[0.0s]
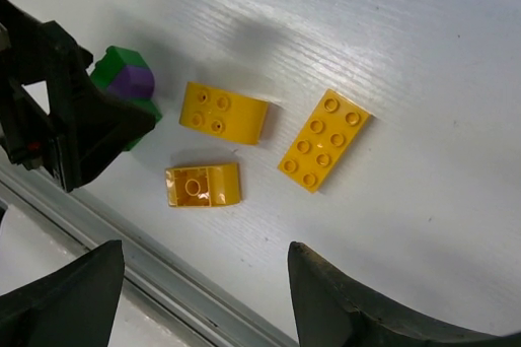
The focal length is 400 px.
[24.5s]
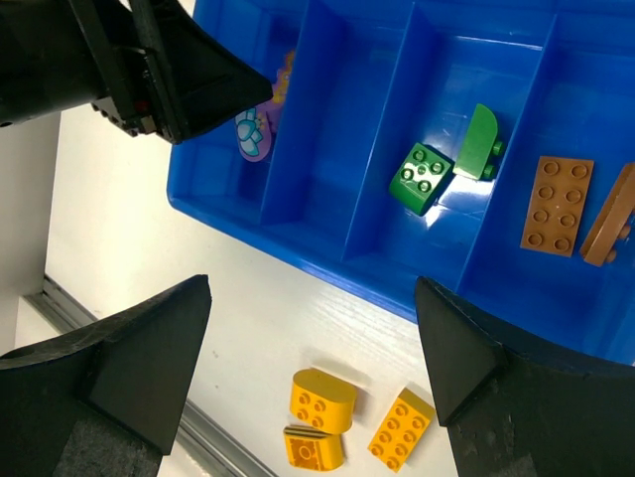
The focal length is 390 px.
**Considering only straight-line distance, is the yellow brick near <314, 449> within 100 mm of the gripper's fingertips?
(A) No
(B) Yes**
A

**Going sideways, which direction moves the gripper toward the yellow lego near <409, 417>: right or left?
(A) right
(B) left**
A

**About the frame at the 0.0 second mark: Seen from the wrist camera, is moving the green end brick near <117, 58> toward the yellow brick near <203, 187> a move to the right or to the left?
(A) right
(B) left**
A

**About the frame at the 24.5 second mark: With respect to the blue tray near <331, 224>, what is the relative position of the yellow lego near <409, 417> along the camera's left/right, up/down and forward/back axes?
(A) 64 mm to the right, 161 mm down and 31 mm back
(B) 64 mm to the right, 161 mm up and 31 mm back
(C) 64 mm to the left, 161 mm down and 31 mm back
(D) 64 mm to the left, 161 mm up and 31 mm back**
A

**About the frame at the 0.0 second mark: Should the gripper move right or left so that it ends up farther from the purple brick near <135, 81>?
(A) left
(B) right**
B

